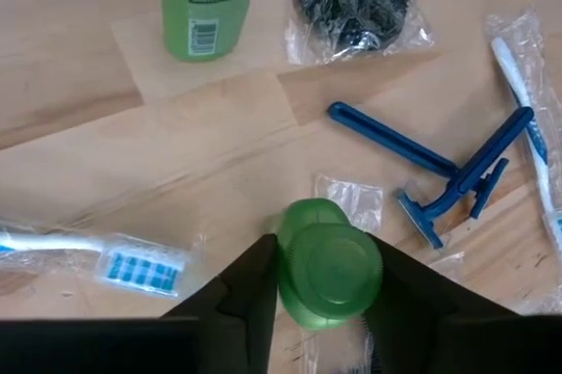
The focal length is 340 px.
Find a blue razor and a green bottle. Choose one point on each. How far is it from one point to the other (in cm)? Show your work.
Blue razor: pixel (465, 180), depth ≈ 19.3 cm
Green bottle: pixel (202, 21), depth ≈ 13.7 cm
Difference in the image plane ≈ 15.2 cm
Depth difference = 19.3 − 13.7 = 5.6 cm
Straight-line distance = √(difference in the image plane² + depth difference²) = √(15.2² + 5.6²) = 16.2 cm
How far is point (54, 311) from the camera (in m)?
0.141
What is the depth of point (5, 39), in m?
0.148
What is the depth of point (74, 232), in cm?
14.3
